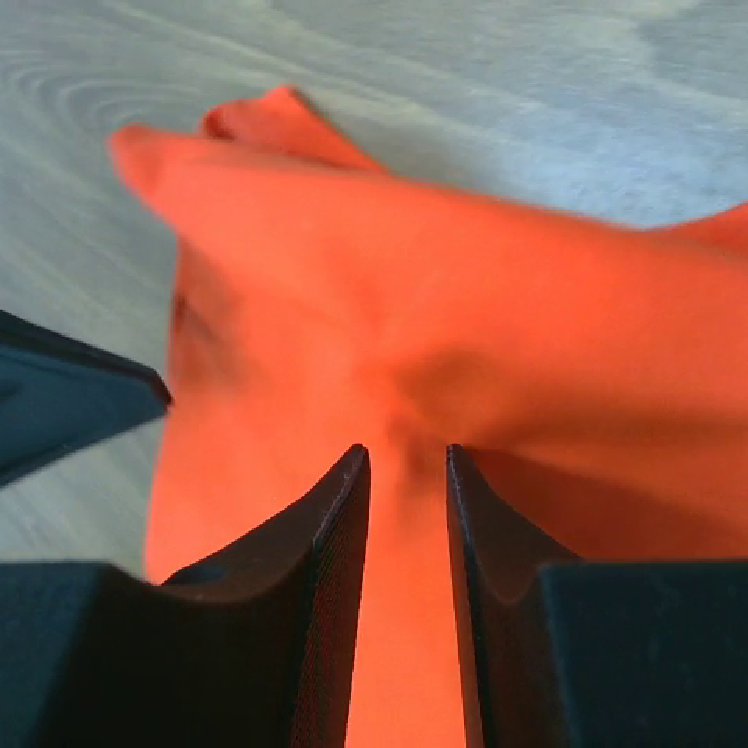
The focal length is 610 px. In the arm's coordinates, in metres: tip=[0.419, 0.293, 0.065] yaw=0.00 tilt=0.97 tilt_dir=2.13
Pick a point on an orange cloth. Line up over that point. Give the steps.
Orange cloth: pixel (694, 390)
Where the gripper would land: (447, 445)
Error right in the image ≈ 0.062 m
Error up in the image ≈ 0.019 m
Image right, in the arm's axes = (cos(yaw), sin(yaw)) = (cos(0.00), sin(0.00)) = (1.000, 0.000)
Image up, in the arm's axes = (-sin(yaw), cos(yaw)) = (0.000, 1.000)
Move = error right × image right + error up × image up = 0.062 × (1.000, 0.000) + 0.019 × (0.000, 1.000) = (0.062, 0.019) m
Goal = tip + move = (0.419, 0.293) + (0.062, 0.019) = (0.481, 0.312) m
Length of the move = √(0.062² + 0.019²) = 0.065 m
Lined up already (within 0.02 m)? 0.065 ≥ 0.02, so no
